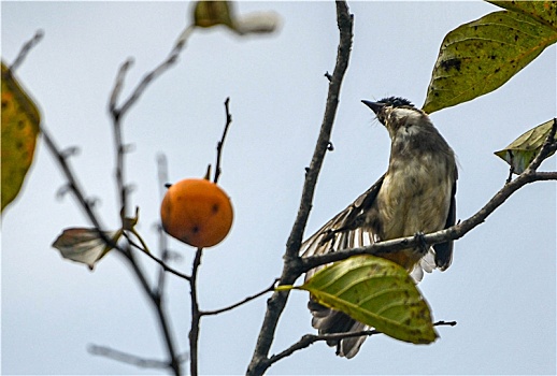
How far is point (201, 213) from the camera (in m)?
6.27
